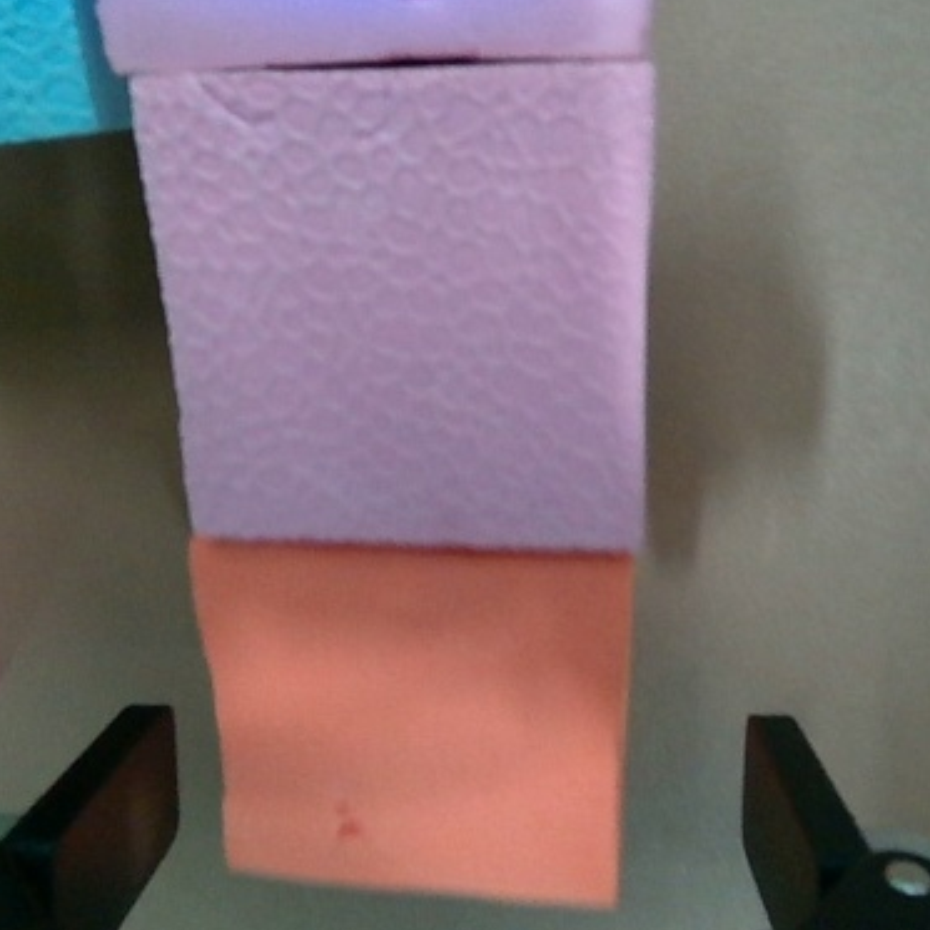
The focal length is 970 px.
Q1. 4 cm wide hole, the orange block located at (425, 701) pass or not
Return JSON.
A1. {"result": false}

